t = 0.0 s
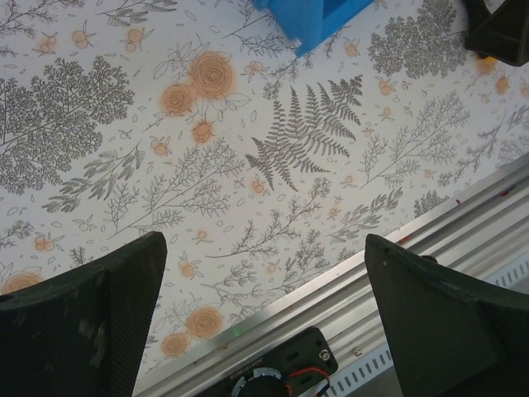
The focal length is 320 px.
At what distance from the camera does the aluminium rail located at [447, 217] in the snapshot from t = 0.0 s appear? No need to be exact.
0.42 m.
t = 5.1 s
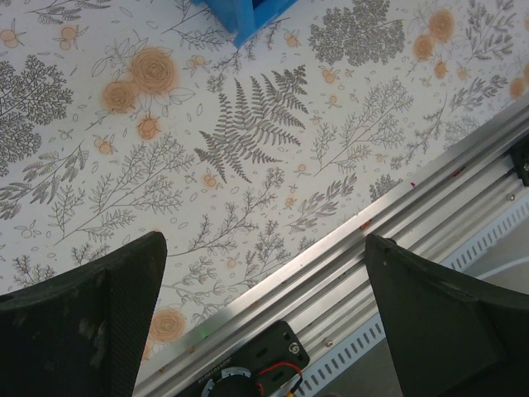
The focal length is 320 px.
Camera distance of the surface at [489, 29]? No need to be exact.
0.44 m.
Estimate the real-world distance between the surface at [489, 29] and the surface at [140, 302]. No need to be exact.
0.55 m.
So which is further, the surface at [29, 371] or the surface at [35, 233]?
The surface at [35, 233].
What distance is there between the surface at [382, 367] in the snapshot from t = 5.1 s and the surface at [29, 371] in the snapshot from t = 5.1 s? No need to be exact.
0.48 m.
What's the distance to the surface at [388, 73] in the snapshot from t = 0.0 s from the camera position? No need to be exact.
0.36 m.
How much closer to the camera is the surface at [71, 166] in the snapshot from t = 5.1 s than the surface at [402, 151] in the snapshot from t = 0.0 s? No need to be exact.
0.08 m.
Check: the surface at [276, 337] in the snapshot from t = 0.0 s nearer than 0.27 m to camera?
No.
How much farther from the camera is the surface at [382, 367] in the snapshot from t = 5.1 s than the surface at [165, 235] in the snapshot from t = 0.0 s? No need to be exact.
0.11 m.
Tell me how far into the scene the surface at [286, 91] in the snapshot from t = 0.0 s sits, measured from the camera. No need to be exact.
0.34 m.
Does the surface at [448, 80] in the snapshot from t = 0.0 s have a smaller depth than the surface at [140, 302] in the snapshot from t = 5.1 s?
No.
